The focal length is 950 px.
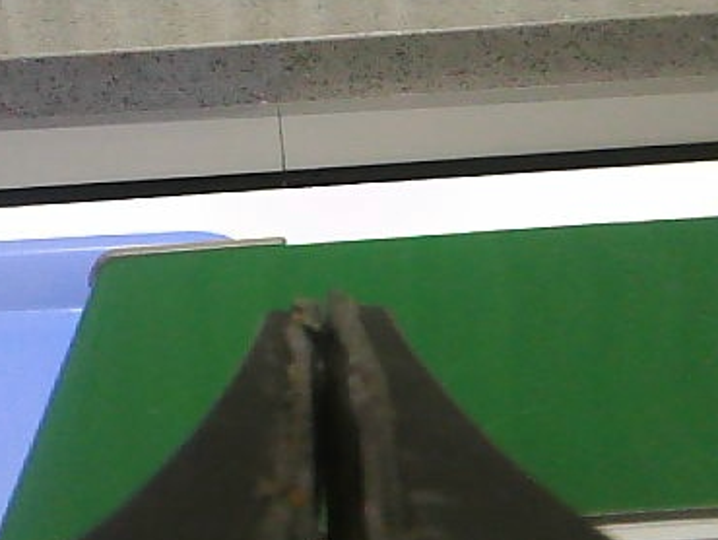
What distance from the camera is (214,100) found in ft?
1.816

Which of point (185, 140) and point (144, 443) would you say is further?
point (185, 140)

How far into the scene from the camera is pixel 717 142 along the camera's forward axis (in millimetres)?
595

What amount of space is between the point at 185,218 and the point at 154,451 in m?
0.280

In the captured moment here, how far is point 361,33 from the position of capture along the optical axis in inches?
21.16

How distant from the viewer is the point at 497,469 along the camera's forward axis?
0.257ft

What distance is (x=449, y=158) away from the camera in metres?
0.594

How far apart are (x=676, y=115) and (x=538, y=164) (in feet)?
0.284

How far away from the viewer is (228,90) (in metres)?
0.550

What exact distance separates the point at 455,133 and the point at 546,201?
72 mm

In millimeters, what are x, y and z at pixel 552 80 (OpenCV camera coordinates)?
(114, -111, 556)

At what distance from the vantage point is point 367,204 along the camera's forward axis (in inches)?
22.06

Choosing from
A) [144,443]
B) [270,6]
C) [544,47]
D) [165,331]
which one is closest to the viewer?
[144,443]

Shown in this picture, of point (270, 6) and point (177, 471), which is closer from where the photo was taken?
point (177, 471)

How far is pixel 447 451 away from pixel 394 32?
0.481 metres

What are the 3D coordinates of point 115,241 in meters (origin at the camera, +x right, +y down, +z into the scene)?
(-0.121, -0.014, 0.470)

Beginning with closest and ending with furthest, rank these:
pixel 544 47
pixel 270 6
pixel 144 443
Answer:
pixel 144 443, pixel 544 47, pixel 270 6

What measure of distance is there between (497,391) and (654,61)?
1.042 ft

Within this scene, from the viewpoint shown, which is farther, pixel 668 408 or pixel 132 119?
pixel 132 119

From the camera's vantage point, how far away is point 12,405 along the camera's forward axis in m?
0.415

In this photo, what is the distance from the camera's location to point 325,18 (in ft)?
1.857

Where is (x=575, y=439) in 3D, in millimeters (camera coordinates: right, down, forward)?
(62, 48, 287)

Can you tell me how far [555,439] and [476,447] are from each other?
21.5cm
